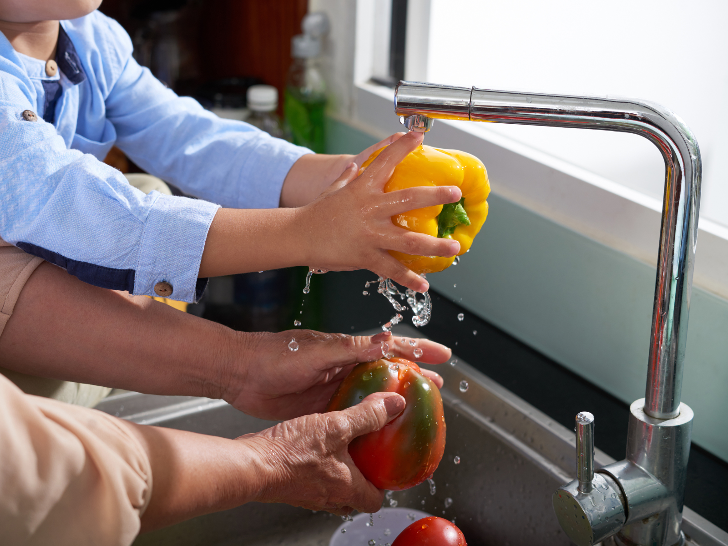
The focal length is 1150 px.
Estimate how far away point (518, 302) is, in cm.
106.3
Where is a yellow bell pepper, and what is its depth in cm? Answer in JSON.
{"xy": [440, 214], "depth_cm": 79.5}
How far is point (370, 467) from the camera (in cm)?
80.3
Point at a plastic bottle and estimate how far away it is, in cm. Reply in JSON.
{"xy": [305, 94], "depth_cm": 131.0}
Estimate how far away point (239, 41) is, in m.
1.526
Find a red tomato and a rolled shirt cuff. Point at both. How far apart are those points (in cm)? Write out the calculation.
Red tomato: at (402, 433), depth ≈ 79.7 cm
Rolled shirt cuff: at (174, 249), depth ≈ 78.3 cm
Difference across the image ≈ 20.2 cm
Depth difference = 79.7 - 78.3 = 1.4 cm
Straight-line distance = sqrt(difference across the image^2 + depth difference^2) = sqrt(20.2^2 + 1.4^2) = 20.2 cm
